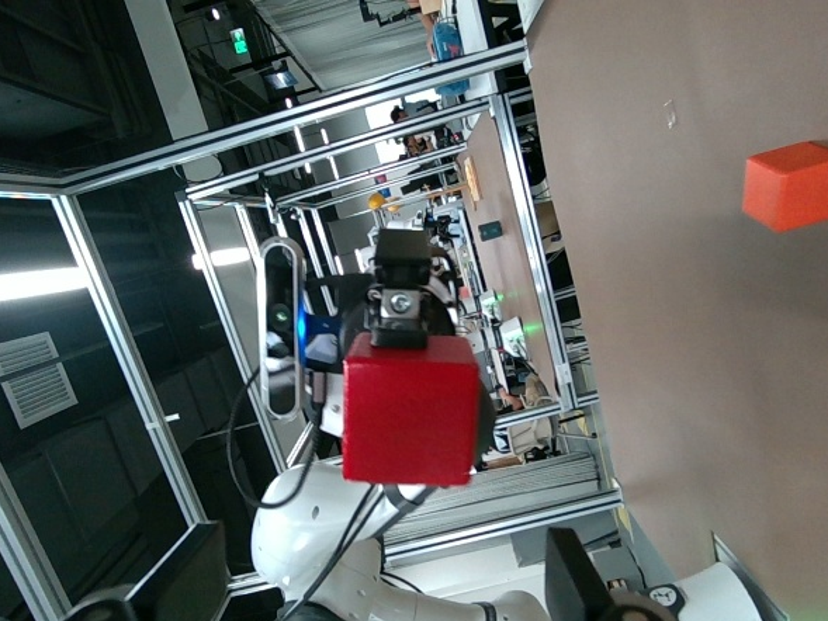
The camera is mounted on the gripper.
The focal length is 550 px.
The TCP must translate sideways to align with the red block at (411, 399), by 0.5 cm to the right.
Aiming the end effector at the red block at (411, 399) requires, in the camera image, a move up.
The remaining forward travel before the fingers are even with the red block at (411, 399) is 9.7 cm.
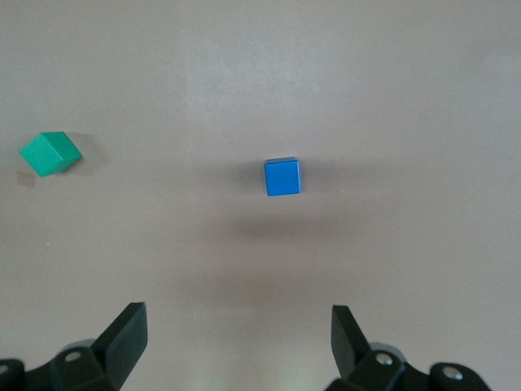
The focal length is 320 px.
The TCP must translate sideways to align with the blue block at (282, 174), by 4.3 cm to the right.
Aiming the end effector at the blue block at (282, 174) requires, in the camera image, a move up.
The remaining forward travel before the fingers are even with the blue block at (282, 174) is 30.6 cm.
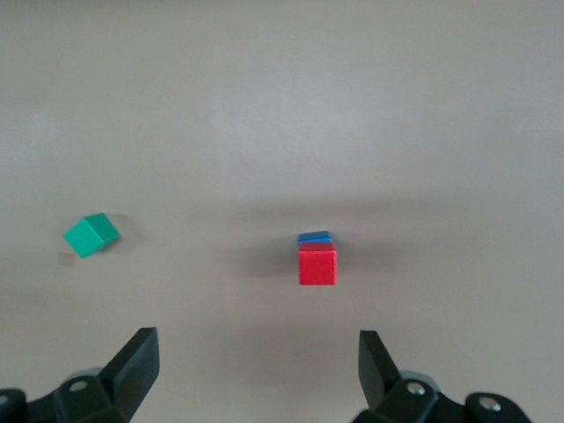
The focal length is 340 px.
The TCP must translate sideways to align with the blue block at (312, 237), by 5.7 cm to the right.
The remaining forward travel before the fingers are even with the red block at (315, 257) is 29.0 cm.
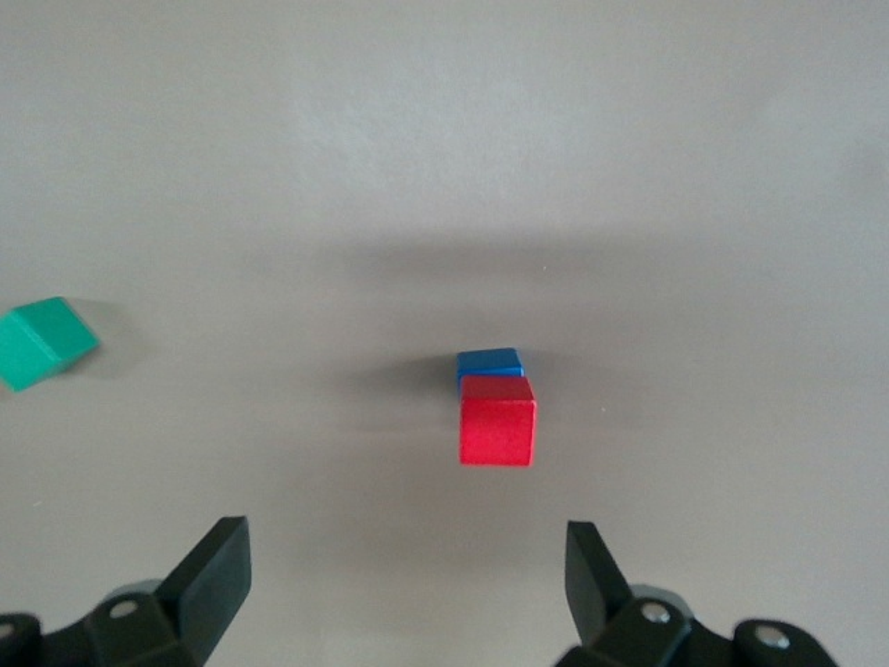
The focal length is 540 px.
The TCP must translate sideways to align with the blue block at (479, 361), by 3.8 cm to the right.
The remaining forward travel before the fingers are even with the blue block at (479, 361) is 25.7 cm.
